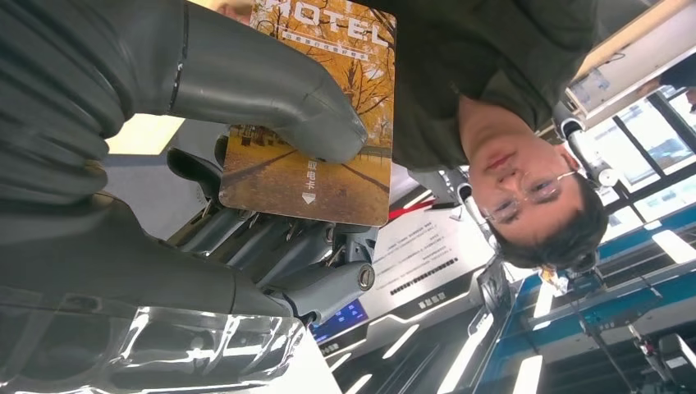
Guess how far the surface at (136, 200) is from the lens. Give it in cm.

242

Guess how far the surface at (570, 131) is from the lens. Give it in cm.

176

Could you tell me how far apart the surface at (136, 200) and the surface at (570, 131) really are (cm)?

267

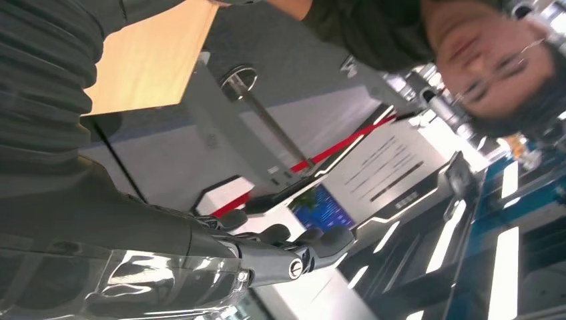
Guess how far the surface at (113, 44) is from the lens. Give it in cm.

49

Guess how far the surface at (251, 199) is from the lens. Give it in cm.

153

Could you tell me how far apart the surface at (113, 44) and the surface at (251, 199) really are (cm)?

112

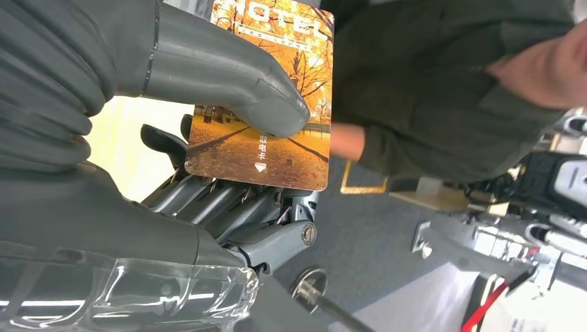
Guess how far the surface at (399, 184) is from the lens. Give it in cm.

253

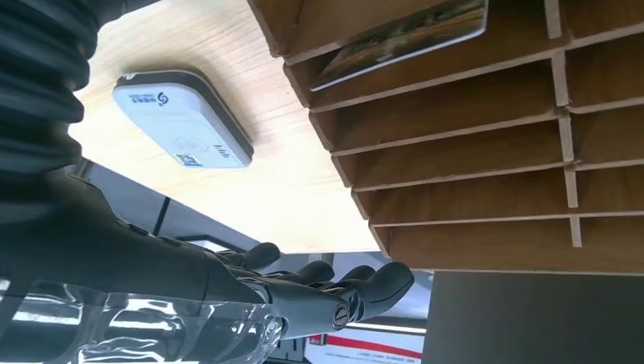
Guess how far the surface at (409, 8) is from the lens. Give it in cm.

13

